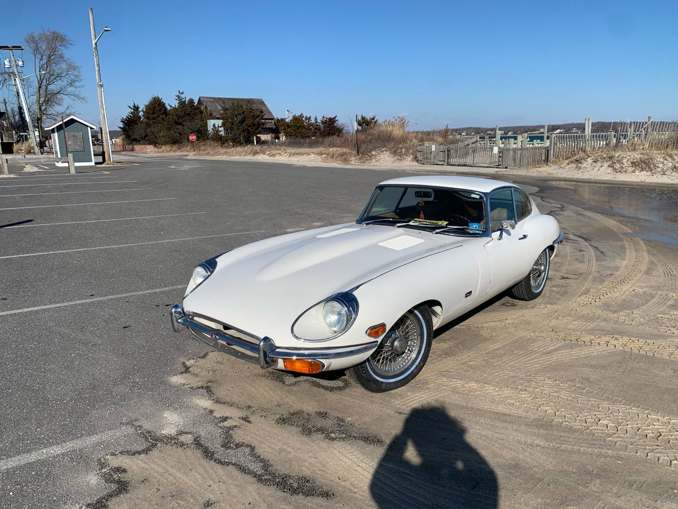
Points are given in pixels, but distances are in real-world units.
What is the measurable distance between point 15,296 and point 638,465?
20.4ft

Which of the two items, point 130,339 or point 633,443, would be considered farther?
point 130,339

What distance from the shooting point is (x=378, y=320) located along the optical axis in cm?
320

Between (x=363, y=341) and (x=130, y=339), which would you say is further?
(x=130, y=339)

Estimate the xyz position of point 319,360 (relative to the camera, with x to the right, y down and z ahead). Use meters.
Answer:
(-0.12, 0.67, 3.08)

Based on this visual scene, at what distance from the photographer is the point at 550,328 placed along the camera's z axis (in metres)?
4.70

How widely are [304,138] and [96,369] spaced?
5881cm

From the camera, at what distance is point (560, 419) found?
3191 millimetres

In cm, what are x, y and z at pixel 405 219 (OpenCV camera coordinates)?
(67, -35, 487)

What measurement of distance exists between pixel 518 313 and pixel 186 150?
6108 cm

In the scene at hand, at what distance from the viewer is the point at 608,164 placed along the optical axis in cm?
2373

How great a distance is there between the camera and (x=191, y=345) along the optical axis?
14.4 ft

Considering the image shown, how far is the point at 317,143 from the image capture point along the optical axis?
4709cm

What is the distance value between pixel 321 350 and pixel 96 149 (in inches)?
2056

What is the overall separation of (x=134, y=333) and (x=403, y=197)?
2.97 meters

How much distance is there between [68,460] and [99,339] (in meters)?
1.83

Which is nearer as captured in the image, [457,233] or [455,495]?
[455,495]

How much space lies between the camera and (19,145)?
5350 cm

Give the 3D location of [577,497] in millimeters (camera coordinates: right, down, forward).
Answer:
(1230, 1253, 2500)

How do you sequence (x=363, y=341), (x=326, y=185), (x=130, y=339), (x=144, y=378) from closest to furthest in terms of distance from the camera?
(x=363, y=341), (x=144, y=378), (x=130, y=339), (x=326, y=185)

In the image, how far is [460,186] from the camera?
4.80 meters

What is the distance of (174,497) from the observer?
254cm

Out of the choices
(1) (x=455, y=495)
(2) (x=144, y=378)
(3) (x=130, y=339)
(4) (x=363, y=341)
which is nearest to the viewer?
(1) (x=455, y=495)
